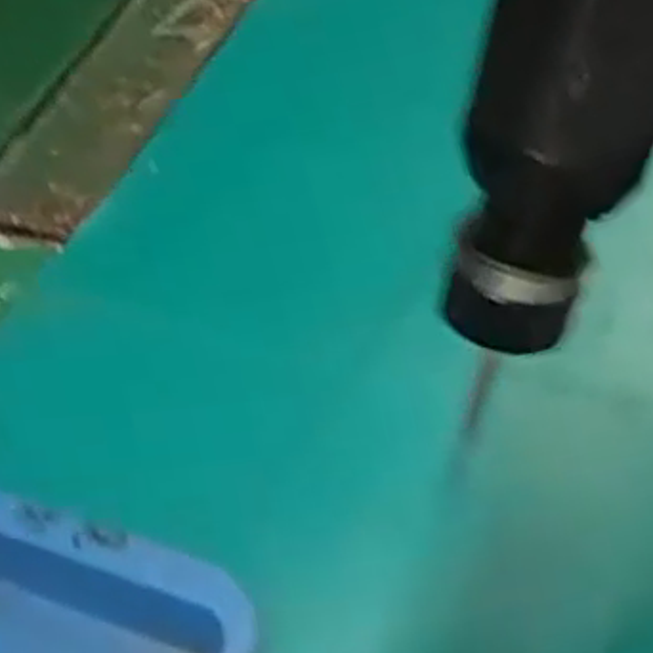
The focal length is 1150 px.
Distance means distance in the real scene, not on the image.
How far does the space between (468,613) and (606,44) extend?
0.210 metres

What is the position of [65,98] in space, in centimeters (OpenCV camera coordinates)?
(-10.8, -9.3, 48.7)

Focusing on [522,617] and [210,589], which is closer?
[210,589]

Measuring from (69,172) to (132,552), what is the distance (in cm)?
19.0

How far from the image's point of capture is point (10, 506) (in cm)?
31.4

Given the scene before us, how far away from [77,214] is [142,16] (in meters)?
0.127

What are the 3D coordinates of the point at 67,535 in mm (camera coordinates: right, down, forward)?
(-70, 57, 308)

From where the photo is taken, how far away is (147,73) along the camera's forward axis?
48.7cm

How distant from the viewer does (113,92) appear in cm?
48.4

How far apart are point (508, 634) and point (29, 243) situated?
222 millimetres

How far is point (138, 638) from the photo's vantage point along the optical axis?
0.308 m

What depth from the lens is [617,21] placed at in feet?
0.564

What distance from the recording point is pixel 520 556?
336 millimetres

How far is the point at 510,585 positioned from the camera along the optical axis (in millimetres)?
336

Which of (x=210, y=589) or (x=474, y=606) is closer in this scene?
(x=210, y=589)

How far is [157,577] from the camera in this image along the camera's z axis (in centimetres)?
30.0

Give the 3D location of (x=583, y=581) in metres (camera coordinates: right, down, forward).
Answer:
(0.075, 0.075, 0.330)

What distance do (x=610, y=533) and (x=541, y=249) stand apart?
159mm

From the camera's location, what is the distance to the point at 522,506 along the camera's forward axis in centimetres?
33.7
